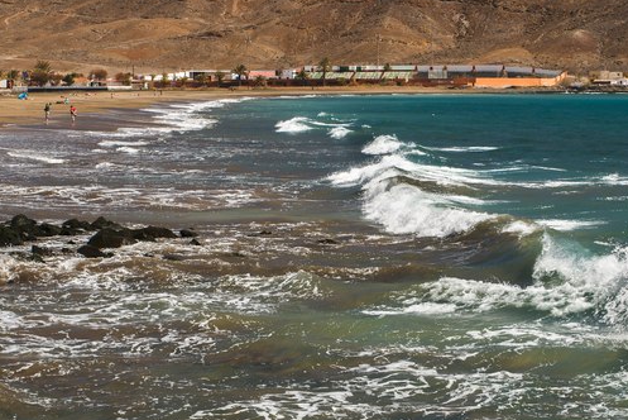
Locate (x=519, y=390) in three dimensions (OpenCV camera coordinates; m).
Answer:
(1.87, 1.63, 10.13)

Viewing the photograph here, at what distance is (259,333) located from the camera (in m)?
12.3

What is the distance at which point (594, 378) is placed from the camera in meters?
10.6

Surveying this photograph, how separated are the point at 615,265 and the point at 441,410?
23.3 feet

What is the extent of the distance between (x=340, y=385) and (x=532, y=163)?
30192 mm

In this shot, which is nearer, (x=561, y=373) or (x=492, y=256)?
(x=561, y=373)

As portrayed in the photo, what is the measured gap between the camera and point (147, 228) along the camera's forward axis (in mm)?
19702

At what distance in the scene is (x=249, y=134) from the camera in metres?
56.8

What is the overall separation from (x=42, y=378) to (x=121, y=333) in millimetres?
2066

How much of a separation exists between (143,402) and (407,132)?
5337cm

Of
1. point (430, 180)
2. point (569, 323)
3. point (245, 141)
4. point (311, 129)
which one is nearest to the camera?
point (569, 323)

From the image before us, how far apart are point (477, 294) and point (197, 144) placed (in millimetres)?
33662

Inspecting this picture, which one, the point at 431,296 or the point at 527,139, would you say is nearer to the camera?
the point at 431,296

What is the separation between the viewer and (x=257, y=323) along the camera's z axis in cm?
1279

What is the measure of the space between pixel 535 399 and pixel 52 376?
4453 mm

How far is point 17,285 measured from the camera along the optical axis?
15323mm

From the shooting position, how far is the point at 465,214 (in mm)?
21790

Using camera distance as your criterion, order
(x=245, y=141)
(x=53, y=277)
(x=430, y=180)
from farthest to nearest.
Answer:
(x=245, y=141) > (x=430, y=180) > (x=53, y=277)

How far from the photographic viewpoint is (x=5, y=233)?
19.2 meters

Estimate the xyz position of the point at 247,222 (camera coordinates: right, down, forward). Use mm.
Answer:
(-1325, 234, 21924)

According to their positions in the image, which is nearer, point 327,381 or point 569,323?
point 327,381

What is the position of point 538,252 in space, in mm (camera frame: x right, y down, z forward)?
(3446, 646, 17012)

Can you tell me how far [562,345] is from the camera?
11.8 meters
